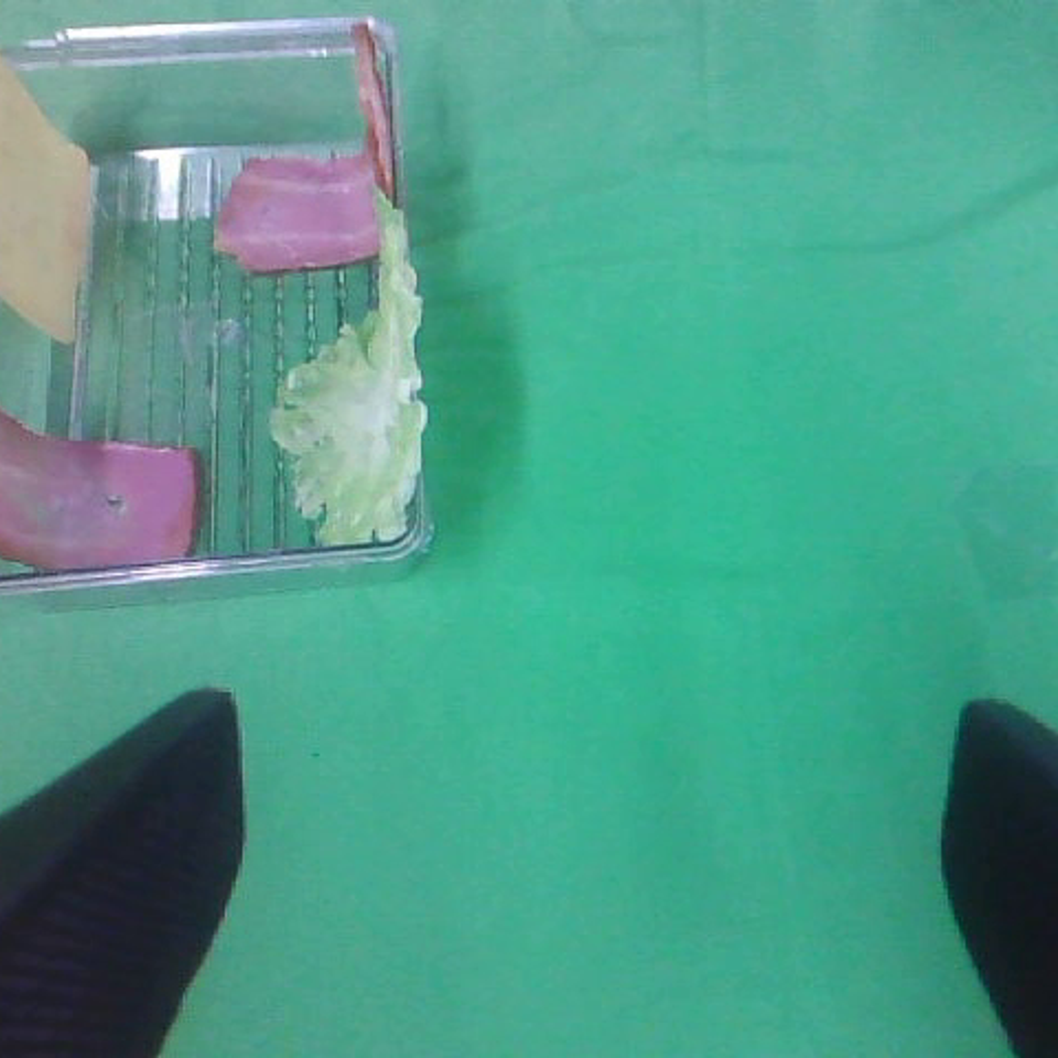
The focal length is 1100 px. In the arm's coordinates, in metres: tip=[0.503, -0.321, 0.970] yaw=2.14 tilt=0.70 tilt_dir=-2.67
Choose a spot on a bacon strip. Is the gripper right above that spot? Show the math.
Bacon strip: at (31, 497)
Where the gripper would land: (525, 835)
Offset right in the picture: about -0.149 m
Offset up in the picture: about 0.096 m
Picture right, in the arm's axes = (cos(yaw), sin(yaw)) = (cos(2.14), sin(2.14)) = (-0.539, 0.842)
Picture up, in the arm's axes = (-sin(yaw), cos(yaw)) = (-0.842, -0.539)
Move = offset right * picture right + offset up * picture up = -0.149 * (-0.539, 0.842) + 0.096 * (-0.842, -0.539) = (-0.001, -0.177) m
Goal = tip + move = (0.503, -0.321) + (-0.001, -0.177) = (0.502, -0.498) m
Length of the move = sqrt((-0.001)^2 + (-0.177)^2) = 0.177 m
Lined up (within 0.02 m)? 0.177 >= 0.02, so no
